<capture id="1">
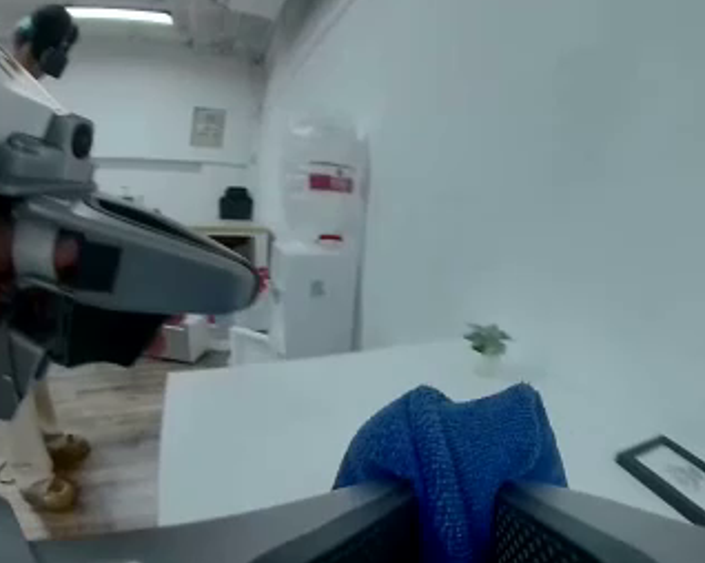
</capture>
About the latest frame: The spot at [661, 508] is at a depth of 19.9cm.
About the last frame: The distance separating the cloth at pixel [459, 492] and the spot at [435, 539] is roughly 1.7cm.
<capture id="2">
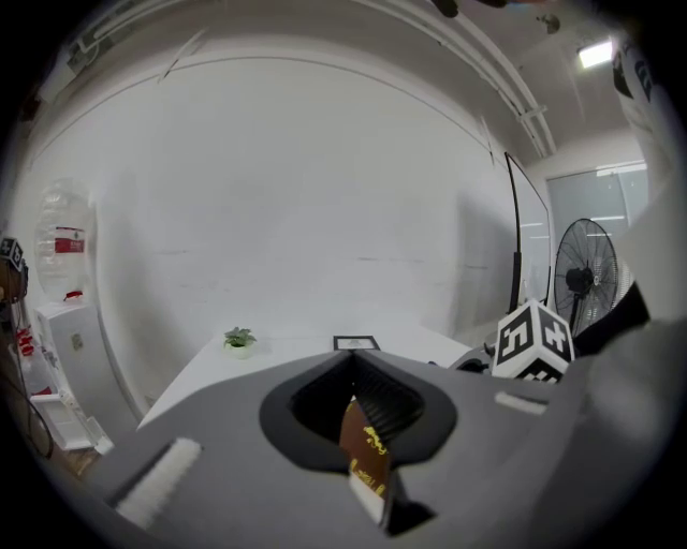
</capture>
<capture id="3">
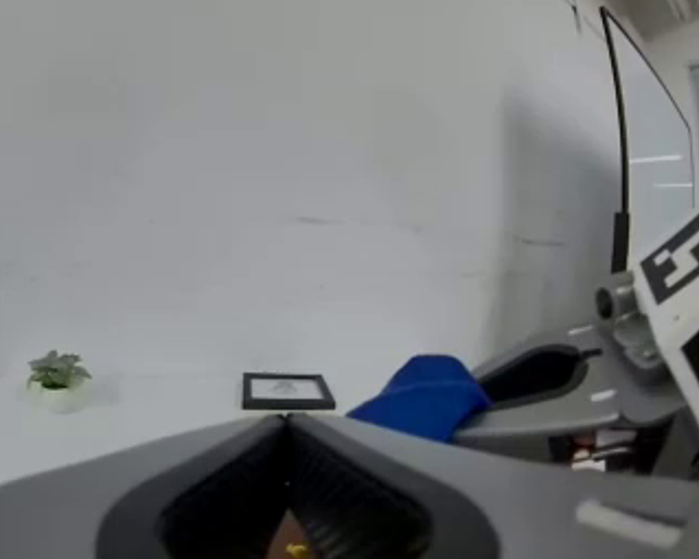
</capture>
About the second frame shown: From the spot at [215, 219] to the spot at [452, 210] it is 109.9cm.
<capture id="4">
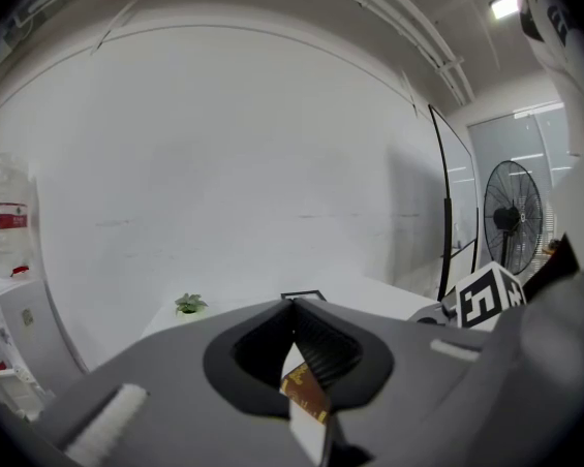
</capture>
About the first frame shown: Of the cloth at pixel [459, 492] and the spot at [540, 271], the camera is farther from the spot at [540, 271].
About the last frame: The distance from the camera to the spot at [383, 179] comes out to 79.3cm.
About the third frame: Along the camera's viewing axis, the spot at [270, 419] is 10.3cm out.
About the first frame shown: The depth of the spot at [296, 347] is 132.5cm.
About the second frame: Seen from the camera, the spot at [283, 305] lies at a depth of 54.7cm.
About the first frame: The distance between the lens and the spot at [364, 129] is 136.6cm.
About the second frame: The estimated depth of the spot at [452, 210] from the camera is 76.7cm.
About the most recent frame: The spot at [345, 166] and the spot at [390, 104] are 78.7cm apart.
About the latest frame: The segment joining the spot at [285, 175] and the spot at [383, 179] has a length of 59.9cm.
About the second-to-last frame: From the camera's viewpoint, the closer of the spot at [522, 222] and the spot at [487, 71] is the spot at [487, 71].
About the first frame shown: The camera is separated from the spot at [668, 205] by 32.8cm.
